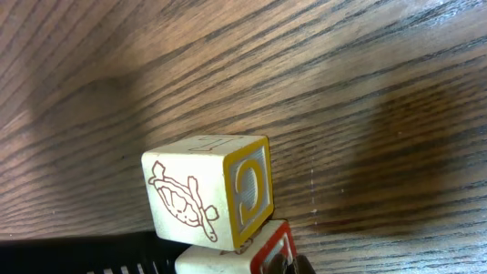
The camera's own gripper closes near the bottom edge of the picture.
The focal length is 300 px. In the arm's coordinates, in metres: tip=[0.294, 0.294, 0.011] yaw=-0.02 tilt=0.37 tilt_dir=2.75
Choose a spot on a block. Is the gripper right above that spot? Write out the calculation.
Block: pixel (207, 172)
Going straight down, the gripper lands at: (305, 241)
Offset right in the image ≈ -0.020 m
Offset up in the image ≈ 0.035 m
Image right, in the arm's axes = (cos(yaw), sin(yaw)) = (cos(-0.02), sin(-0.02)) = (1.000, -0.020)
Image up, in the arm's axes = (-sin(yaw), cos(yaw)) = (0.020, 1.000)
Move = offset right * image right + offset up * image up = -0.020 * (1.000, -0.020) + 0.035 * (0.020, 1.000) = (-0.019, 0.035) m
Target = tip + move = (0.294, 0.294) + (-0.019, 0.035) = (0.275, 0.329) m
Length of the move = sqrt((-0.019)^2 + 0.035^2) = 0.040 m
Lined up (within 0.02 m)? 0.040 >= 0.02, so no
